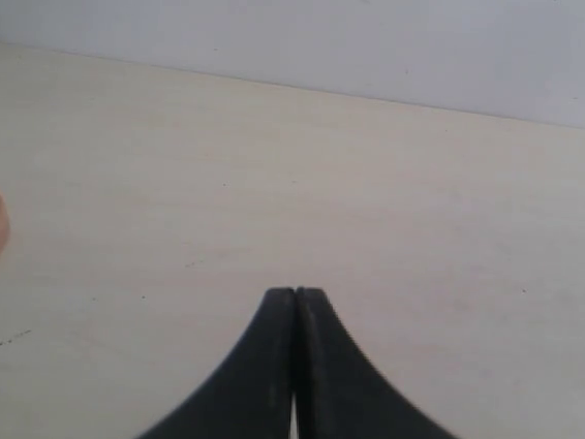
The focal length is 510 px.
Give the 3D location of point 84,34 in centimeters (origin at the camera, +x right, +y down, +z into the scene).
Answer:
(-27.1, -24.1, 65.7)

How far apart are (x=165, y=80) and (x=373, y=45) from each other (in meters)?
0.28

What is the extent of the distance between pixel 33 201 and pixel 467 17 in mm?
568

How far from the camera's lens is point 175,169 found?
0.48 metres

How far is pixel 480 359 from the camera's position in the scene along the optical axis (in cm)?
35.7

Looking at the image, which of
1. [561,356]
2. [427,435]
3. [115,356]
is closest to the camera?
[427,435]

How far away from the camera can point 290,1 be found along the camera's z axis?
643mm

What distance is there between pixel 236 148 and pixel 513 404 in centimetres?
33.9

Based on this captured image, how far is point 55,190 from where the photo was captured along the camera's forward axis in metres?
0.43

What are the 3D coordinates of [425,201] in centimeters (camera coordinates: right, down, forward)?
(13.2, -1.8, 50.5)

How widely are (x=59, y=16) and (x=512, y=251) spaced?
599 mm

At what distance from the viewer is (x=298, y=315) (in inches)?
3.98

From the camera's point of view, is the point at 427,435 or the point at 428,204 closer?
the point at 427,435

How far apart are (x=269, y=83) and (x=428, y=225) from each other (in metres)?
0.35

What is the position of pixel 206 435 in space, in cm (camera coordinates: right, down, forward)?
(-1.0, 2.6, 6.4)

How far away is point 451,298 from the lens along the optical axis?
40.1 centimetres

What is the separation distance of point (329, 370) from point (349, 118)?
0.58m

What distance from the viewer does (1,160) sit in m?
0.45

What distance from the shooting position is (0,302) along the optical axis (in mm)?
330

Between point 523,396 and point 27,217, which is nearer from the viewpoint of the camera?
point 523,396

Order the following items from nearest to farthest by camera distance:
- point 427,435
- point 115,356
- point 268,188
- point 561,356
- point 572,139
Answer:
point 427,435, point 115,356, point 561,356, point 268,188, point 572,139

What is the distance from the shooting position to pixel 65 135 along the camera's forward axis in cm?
49.5

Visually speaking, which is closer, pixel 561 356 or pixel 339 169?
pixel 561 356
